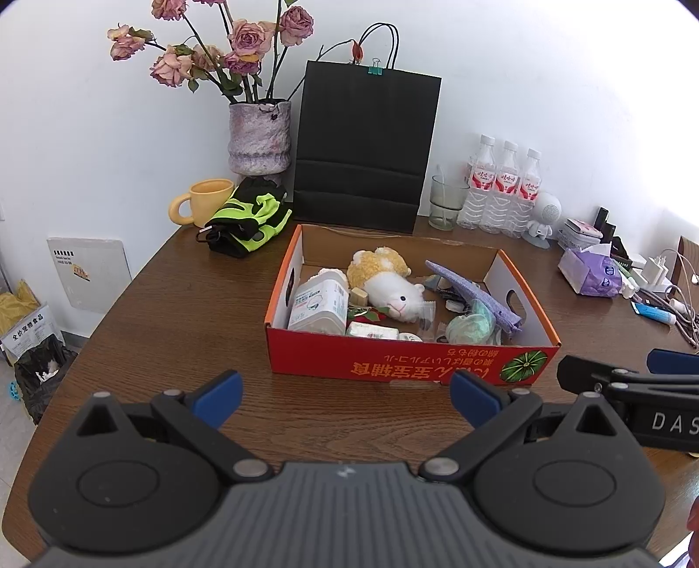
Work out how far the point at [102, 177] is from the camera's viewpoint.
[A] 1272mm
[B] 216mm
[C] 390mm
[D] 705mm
[D]

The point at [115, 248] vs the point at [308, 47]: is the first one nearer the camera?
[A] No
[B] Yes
[A]

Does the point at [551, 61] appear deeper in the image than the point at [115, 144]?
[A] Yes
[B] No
[B]

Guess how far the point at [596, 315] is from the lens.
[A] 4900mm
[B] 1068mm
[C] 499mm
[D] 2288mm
[C]

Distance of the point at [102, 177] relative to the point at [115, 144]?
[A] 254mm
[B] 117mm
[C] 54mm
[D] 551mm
[B]

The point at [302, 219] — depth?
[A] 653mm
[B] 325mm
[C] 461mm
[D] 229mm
[A]

